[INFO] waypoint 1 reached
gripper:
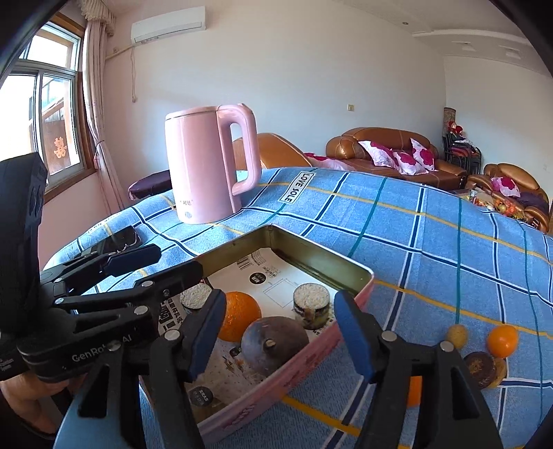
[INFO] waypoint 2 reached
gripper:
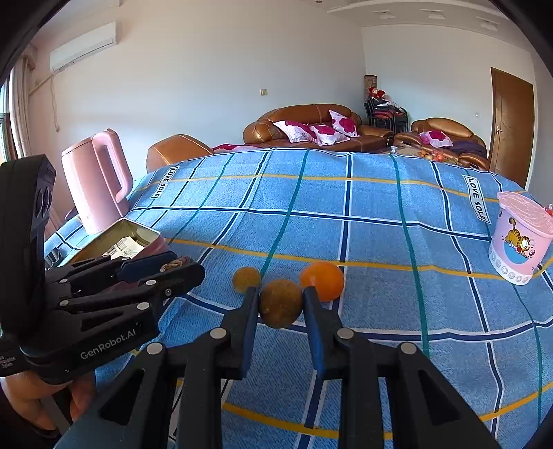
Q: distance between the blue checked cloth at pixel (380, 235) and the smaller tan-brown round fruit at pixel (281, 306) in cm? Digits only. 17.7
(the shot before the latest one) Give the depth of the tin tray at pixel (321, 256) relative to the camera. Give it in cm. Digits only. 21.7
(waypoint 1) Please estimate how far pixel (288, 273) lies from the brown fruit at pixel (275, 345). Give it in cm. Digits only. 12.9
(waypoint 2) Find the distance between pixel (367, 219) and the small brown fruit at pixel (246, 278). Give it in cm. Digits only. 17.2
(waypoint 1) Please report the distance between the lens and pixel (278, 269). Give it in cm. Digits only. 25.5
